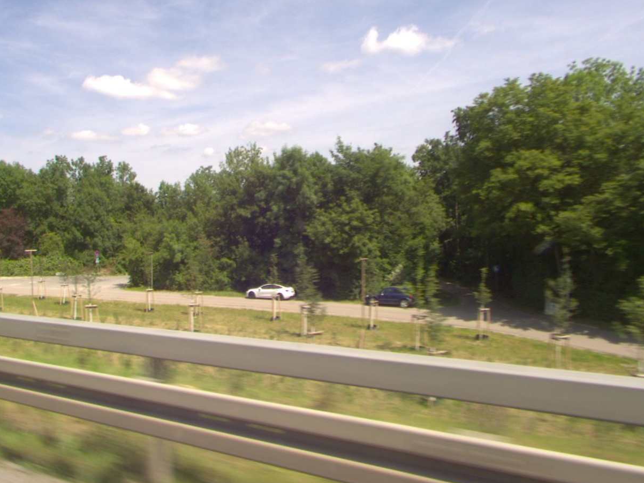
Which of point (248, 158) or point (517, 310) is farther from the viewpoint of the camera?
point (248, 158)

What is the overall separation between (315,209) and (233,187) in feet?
32.2

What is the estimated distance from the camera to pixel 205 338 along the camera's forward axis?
28.8m

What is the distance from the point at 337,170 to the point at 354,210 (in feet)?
20.7

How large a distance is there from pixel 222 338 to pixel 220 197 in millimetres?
28023

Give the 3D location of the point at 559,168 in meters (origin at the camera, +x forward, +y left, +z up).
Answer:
(37.13, -15.49, 4.65)

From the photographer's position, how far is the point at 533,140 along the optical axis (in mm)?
40459

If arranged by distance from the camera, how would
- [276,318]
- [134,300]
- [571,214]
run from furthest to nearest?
[134,300] → [276,318] → [571,214]

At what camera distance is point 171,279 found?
55.0 meters

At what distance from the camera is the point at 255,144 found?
72219 millimetres

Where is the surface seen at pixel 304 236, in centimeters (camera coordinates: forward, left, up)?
(5226, 180, 47)

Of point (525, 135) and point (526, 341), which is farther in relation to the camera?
point (525, 135)

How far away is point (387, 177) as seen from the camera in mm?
51044

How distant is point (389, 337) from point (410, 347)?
635 cm

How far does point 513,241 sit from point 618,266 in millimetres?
11536

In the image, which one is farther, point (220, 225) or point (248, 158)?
point (248, 158)

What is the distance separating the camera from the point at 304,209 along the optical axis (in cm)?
5077

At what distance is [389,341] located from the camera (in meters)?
29.7

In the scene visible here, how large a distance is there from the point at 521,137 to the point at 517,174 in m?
5.14

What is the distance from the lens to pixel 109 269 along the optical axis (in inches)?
3009

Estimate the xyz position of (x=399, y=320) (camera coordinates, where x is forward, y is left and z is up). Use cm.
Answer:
(3967, -554, -561)

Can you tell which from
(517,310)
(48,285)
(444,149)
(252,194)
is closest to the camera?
(517,310)

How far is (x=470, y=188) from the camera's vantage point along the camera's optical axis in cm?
4405
